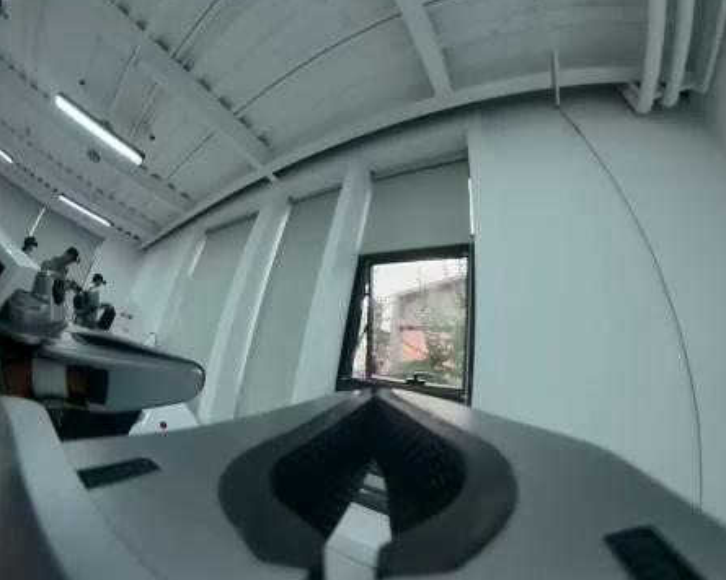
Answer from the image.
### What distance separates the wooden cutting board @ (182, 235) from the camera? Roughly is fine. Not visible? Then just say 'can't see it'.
can't see it

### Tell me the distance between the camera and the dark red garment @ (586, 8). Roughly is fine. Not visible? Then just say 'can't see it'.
can't see it

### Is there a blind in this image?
Yes

